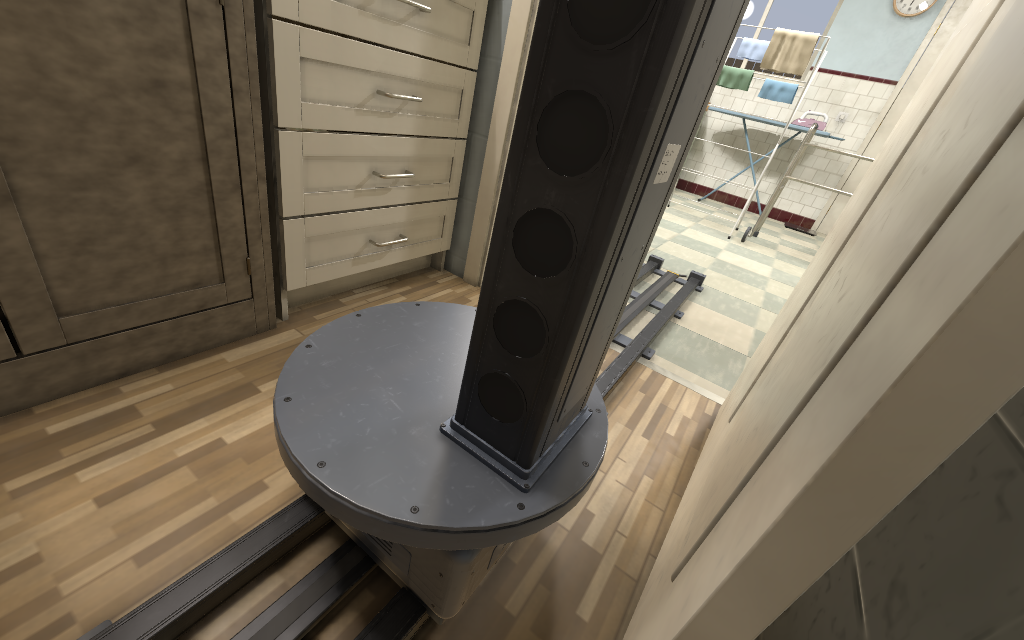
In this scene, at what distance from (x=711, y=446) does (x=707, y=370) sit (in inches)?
21.72

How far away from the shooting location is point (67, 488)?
0.597 meters

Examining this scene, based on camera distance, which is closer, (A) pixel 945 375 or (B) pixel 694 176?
(A) pixel 945 375

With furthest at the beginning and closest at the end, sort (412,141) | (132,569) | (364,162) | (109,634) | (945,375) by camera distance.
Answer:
(412,141), (364,162), (132,569), (109,634), (945,375)

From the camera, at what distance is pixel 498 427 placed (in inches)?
17.92

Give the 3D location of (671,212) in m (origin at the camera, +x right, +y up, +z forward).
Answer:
(1.361, 0.918, 3.518)

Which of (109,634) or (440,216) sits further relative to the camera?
(440,216)

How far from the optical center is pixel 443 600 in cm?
46.4

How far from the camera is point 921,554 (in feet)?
1.190

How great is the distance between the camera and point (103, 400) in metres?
0.735

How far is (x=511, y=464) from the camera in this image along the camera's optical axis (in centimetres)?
45.8

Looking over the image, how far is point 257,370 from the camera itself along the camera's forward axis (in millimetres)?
880

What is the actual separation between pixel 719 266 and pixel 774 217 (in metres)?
2.801

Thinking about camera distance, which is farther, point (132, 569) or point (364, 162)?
point (364, 162)

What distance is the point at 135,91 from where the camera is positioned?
63.1 centimetres

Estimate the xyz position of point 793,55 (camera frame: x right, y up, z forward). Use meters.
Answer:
(1.767, 1.660, 2.587)

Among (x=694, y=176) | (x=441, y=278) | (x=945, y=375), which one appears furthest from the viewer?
(x=694, y=176)

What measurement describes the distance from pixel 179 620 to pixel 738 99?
5.463 meters

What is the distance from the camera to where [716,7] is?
0.279 meters

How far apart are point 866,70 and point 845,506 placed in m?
5.246

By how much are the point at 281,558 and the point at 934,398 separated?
2.340ft

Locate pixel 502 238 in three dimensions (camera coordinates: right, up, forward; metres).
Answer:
(-0.009, 0.074, 0.375)

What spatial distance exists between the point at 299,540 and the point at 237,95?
0.755 meters
